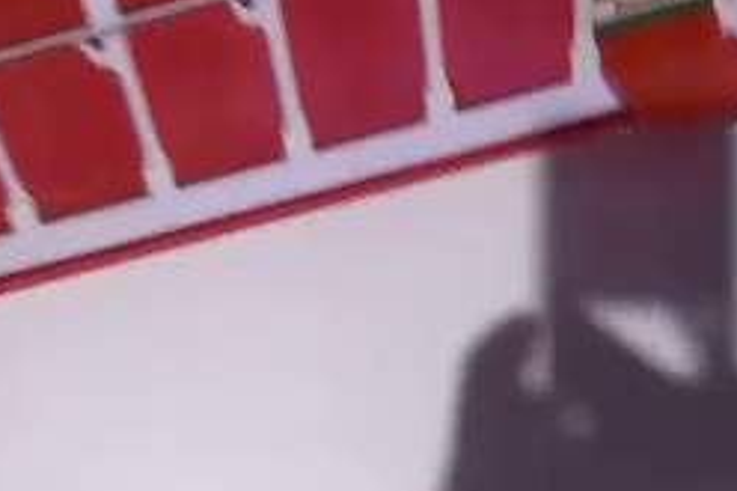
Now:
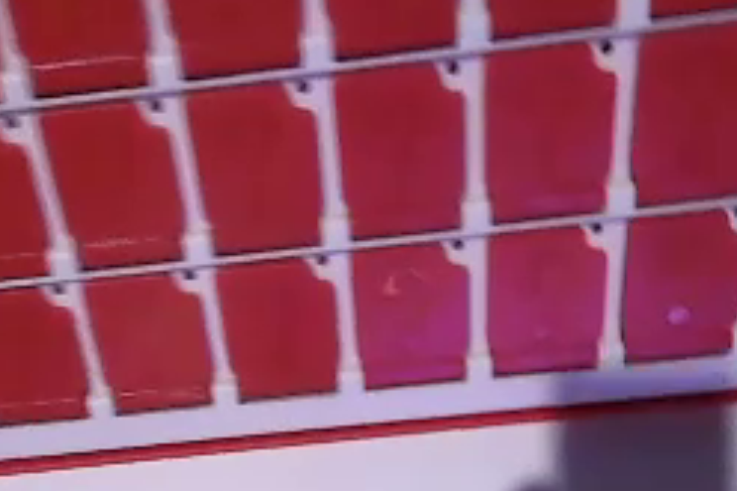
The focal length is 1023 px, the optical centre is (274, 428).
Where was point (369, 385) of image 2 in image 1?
[183, 181]
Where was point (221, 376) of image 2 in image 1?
[16, 197]
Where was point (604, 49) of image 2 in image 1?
out of view
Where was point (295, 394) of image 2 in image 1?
[111, 202]
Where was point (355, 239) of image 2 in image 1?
[127, 11]
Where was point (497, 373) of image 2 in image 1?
[324, 147]
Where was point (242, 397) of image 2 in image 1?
[47, 216]
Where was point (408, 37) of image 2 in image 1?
out of view
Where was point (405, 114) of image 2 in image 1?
out of view
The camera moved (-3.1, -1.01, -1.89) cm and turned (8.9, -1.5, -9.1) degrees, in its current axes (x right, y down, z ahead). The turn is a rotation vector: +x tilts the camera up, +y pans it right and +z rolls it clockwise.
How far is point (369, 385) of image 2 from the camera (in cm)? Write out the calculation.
Same point in image 1: (183, 181)
Lens distortion: small
Corrected for the turn = (183, 181) rotated by (-8.9, 1.5, 9.1) degrees = (239, 335)
Shift in x = 239 − 369 = -130 px
Pixels from centre = 239 − 274 = -35 px
Depth = (focal length × move right − pixels from centre × move ahead) ÷ shift = (1023 × (-3.1) − (-35) × (-1.89)) ÷ (-130) = (-3171.3 − 66.15) ÷ (-130) = -3237.45 ÷ (-130) = 24.9 cm
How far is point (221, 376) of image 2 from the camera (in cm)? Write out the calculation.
Same point in image 1: (16, 197)
Lens distortion: small
Corrected for the turn = (16, 197) rotated by (-8.9, 1.5, 9.1) degrees = (76, 326)
Shift in x = 76 − 221 = -145 px
Pixels from centre = 76 − 274 = -198 px
Depth = (focal length × move right − pixels from centre × move ahead) ÷ shift = (1023 × (-3.1) − (-198) × (-1.89)) ÷ (-145) = (-3171.3 − 374.22) ÷ (-145) = -3545.52 ÷ (-145) = 24.5 cm
